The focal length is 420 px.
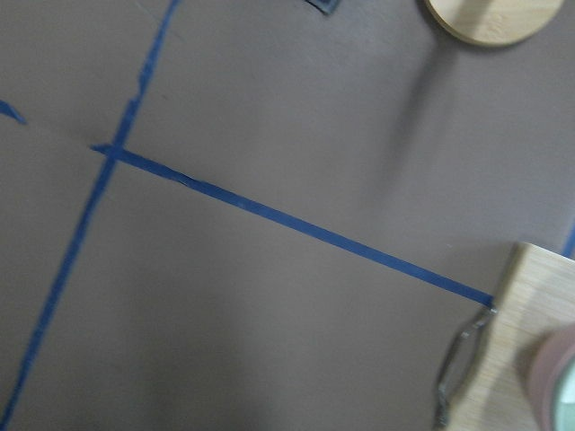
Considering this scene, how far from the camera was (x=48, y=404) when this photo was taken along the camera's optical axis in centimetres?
34.9

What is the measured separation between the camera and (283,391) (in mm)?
358

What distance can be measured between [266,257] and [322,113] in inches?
5.11

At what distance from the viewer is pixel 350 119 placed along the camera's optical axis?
1.144ft

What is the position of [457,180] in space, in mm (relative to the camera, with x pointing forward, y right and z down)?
(357, 145, -29)

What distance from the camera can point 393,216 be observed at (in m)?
0.357

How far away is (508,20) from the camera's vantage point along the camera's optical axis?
33.5 centimetres

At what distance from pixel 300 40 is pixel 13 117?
0.787ft

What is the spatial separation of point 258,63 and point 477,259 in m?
0.252

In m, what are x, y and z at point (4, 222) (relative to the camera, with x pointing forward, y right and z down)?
(0.338, -0.233, 0.007)

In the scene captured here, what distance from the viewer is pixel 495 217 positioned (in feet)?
1.186

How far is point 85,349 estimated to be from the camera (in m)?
0.349

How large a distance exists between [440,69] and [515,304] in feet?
0.690

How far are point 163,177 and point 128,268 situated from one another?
0.082m

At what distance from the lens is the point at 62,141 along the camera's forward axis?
1.105 ft

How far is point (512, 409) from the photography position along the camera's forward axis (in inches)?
14.24

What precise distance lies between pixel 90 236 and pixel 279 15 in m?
0.239

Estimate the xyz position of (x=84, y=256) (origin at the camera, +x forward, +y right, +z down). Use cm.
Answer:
(34.4, -16.9, 3.5)
